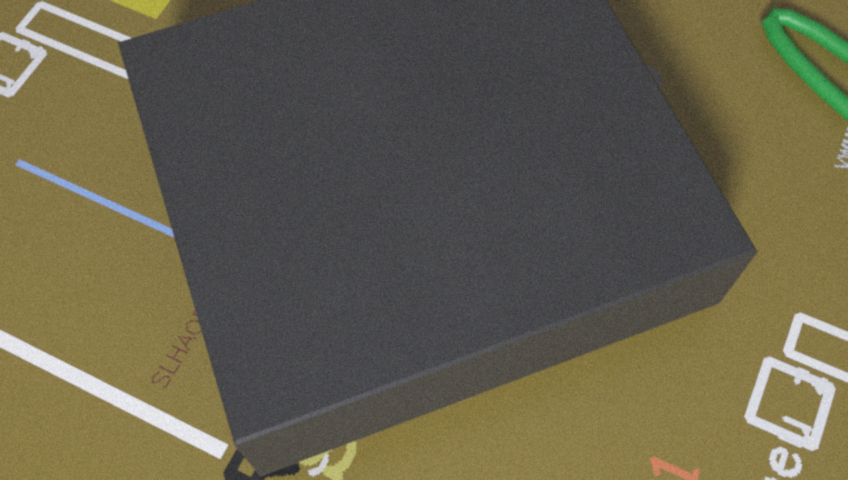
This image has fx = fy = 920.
Can you tell if the box @ <418, 203> is more than 13 cm away from the camera? Write 1 for yes and 0 for no.
1
how far is the box @ <418, 203> from the spot at pixel <415, 13> in real life
No need to be exact.
6 cm.
Determine whether the spot at pixel <192, 8> is located at a distance greater than 37 cm from the camera. Write 1 for yes and 0 for no.
0
Work out how far the spot at pixel <414, 418> is from the camera's viewpoint. No need to be exact.
23 cm.
the depth at the spot at pixel <7, 94>? No need to be exact.
28 cm.
How far is the spot at pixel <240, 113> from me, looking through this camera? No need to be exact.
23 cm.
